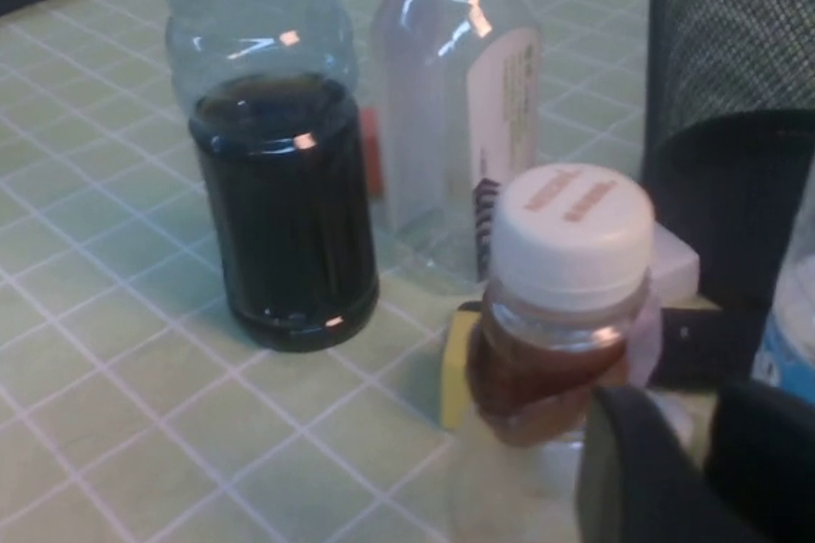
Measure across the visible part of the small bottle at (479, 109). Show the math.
True span ≈ 6.7 cm
Edge pixels: (378, 109), (536, 109)
Span in pixels = 536 − 378 = 158 px
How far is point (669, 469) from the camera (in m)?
0.080
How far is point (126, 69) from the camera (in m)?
0.634
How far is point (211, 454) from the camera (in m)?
0.345
